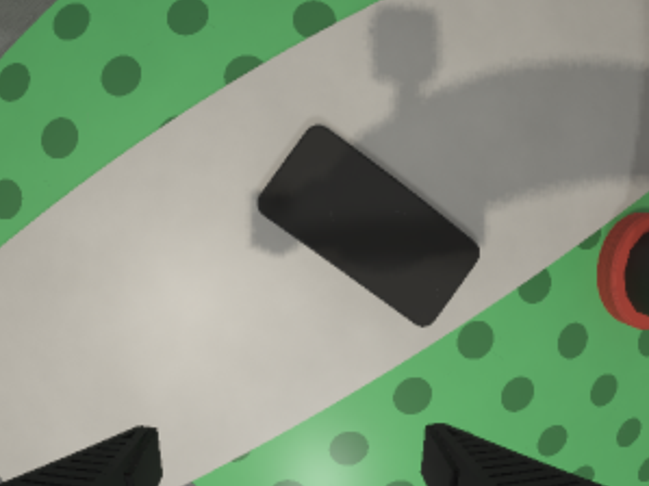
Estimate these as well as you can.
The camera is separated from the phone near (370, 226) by 0.318 m.
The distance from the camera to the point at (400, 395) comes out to 0.340 m.
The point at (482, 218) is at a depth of 0.333 m.
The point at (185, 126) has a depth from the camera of 0.310 m.
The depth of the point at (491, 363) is 0.344 m.
